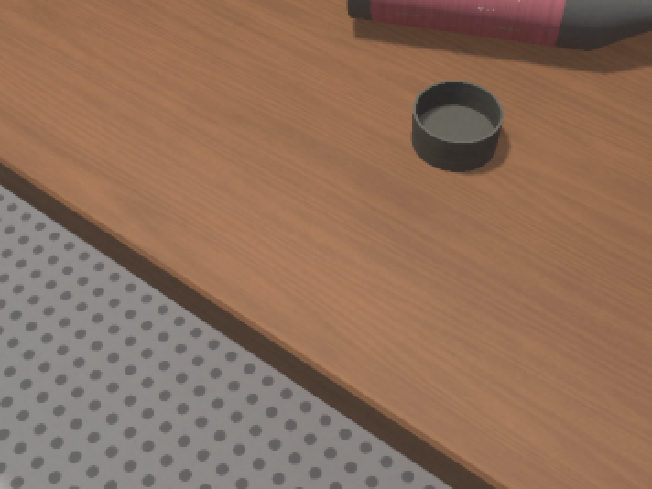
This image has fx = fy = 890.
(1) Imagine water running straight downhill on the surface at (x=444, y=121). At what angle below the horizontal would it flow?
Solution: 0 deg
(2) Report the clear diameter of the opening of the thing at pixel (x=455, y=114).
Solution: 47 millimeters
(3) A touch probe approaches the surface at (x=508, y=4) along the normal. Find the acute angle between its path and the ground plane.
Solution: 13 deg
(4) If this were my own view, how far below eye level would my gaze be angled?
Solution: 52 deg
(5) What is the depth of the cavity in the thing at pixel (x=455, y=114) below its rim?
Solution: 18 millimeters
